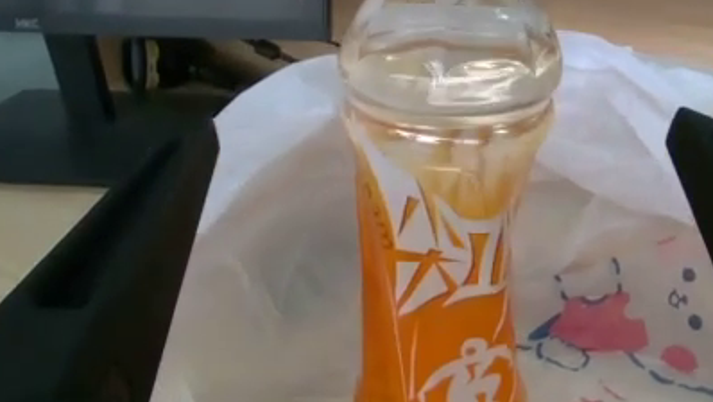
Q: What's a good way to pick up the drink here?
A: Grip it gently around the narrow middle, keeping it upright.
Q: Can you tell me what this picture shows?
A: A clear plastic bottle with an orange and white label stands in front of a whitish plastic bag with a cartoon print, between two black gripper fingers, with part of a monitor on a stand behind.
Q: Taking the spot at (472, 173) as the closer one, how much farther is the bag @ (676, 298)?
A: Roughly 133 mm
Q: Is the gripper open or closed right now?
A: The gripper is open, with its two black fingers spread wide apart.
